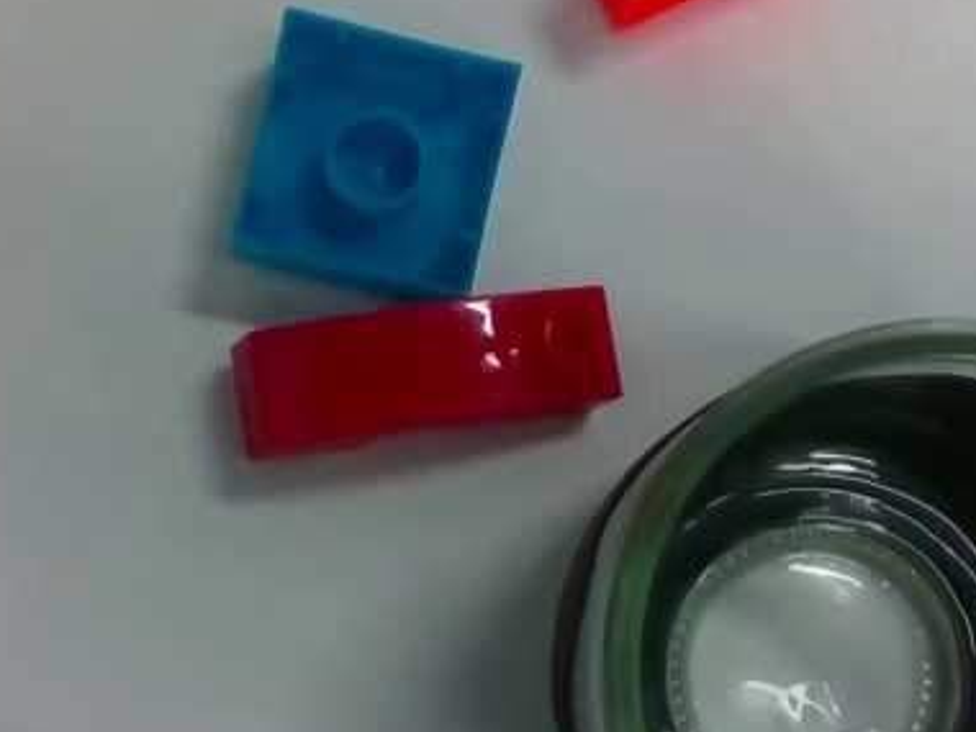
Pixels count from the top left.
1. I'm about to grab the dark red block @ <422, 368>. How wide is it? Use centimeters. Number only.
1.7
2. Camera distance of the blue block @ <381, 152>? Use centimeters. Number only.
20.6
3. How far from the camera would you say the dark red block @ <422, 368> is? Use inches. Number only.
7.9
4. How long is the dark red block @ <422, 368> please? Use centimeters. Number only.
5.0
